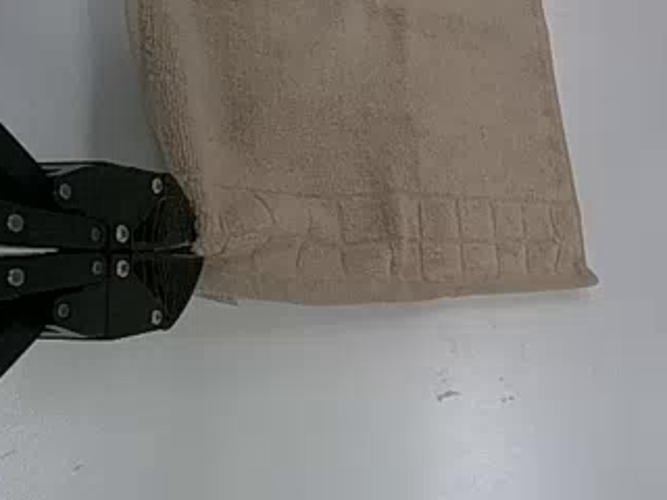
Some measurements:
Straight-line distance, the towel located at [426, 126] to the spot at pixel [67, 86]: 8 inches.
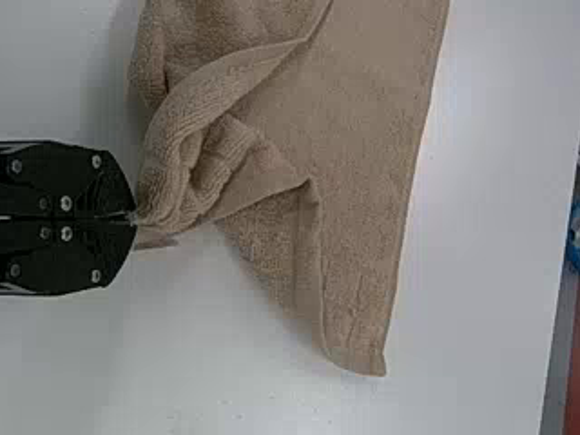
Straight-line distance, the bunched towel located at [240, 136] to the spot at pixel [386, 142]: 5 inches.
